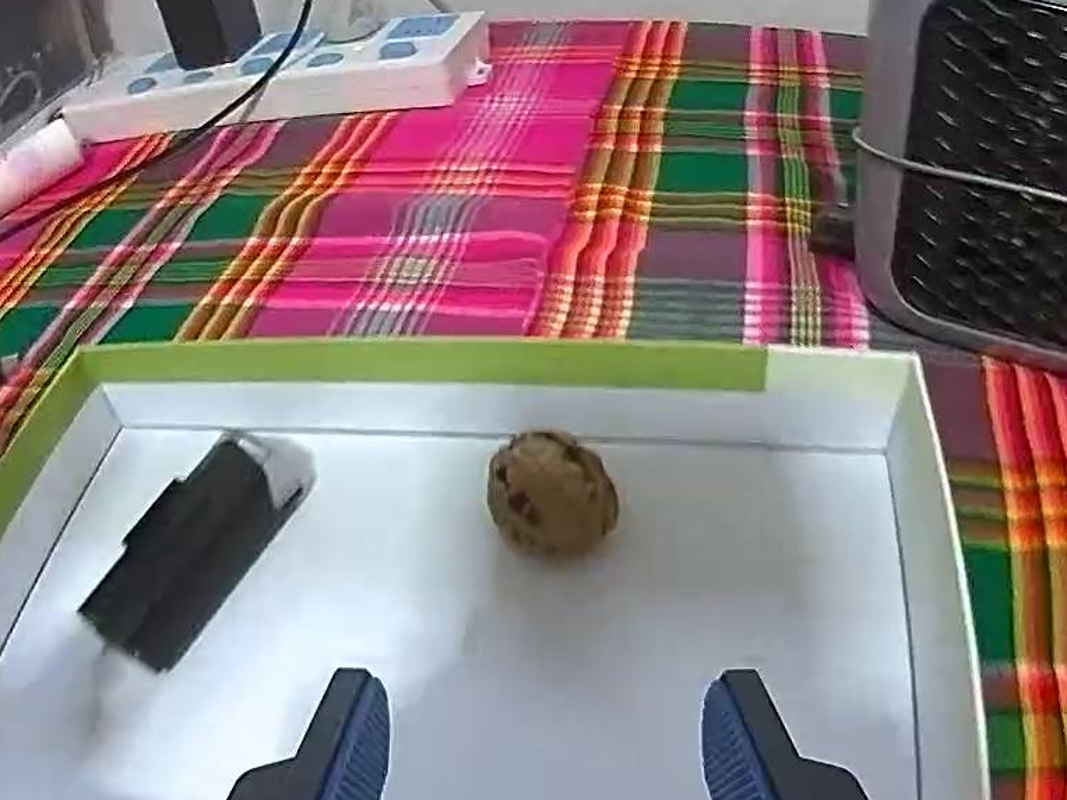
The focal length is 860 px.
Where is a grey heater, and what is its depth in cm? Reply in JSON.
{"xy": [1062, 141], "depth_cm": 17.6}
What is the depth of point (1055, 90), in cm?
16.9
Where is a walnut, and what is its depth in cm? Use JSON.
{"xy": [553, 493], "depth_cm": 19.3}
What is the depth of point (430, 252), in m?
0.30
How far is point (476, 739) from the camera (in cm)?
18.1
